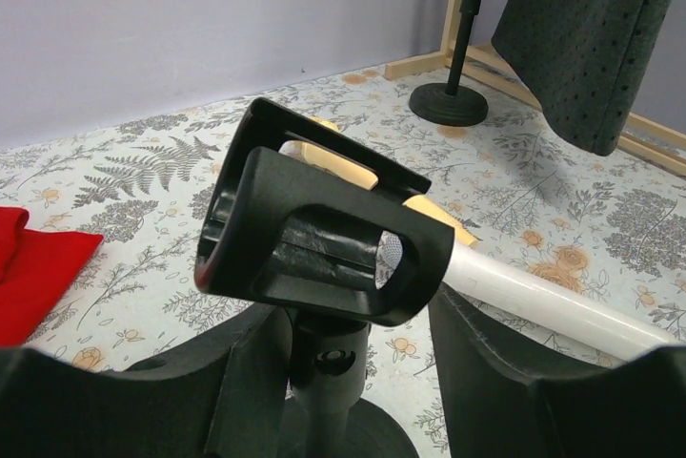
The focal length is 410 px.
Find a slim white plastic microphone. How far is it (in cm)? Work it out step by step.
Pixel: (494, 281)
Endpoints: (552, 329), (568, 290)
Span in pixels = √((568 - 552)² + (329 - 290)²) = 42 px
Actual span ≈ 3.1 cm
Distance from the camera = focal length · actual span / span in pixels = 410 · 3.1 / 42 = 30.3 cm
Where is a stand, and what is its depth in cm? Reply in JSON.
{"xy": [445, 102], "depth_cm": 56.1}
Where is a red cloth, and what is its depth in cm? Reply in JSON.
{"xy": [25, 262], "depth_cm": 30.4}
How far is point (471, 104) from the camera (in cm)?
57.6
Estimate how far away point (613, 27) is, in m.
0.344
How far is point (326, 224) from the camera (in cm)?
9.4
